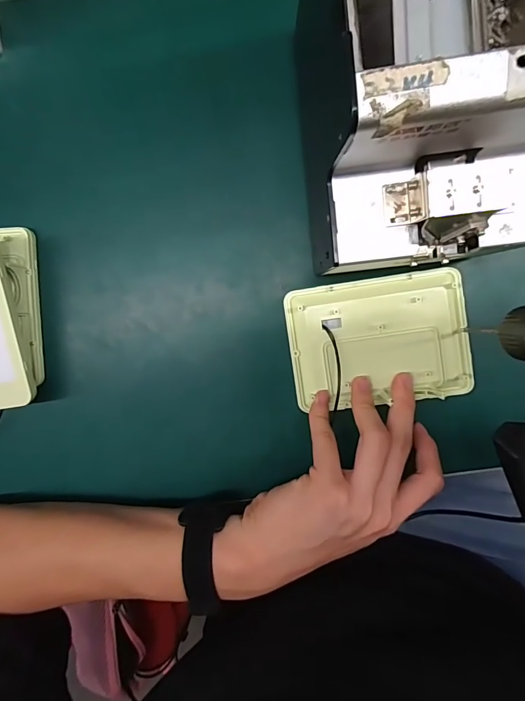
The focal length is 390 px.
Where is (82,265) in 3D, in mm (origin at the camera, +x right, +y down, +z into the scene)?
(-154, -72, 316)

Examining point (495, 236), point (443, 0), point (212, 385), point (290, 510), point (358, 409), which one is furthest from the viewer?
point (212, 385)

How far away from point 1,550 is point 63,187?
29.5cm

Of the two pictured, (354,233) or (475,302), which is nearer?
(354,233)

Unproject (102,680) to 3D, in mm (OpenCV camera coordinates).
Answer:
(-228, 463, 553)

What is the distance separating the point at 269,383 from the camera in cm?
33.8

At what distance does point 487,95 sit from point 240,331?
212mm

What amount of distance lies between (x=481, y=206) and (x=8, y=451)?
15.58 inches

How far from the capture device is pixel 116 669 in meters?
0.569

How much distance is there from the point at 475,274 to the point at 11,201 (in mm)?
389

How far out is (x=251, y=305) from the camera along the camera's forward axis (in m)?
0.322

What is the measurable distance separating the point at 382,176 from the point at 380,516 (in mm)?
218

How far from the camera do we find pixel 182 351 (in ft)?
1.057

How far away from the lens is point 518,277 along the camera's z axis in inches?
12.99

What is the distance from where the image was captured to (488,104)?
6.93 inches

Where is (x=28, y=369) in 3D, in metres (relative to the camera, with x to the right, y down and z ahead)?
(-0.191, 0.015, 0.301)

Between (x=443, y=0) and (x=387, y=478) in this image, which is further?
(x=387, y=478)

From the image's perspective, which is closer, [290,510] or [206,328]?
[290,510]

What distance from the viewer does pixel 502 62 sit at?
17.2cm

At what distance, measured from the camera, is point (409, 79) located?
171 millimetres

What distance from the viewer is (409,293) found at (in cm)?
31.1

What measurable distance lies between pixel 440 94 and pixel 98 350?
0.935 feet

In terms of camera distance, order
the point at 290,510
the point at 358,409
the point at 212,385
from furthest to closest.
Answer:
the point at 212,385, the point at 358,409, the point at 290,510
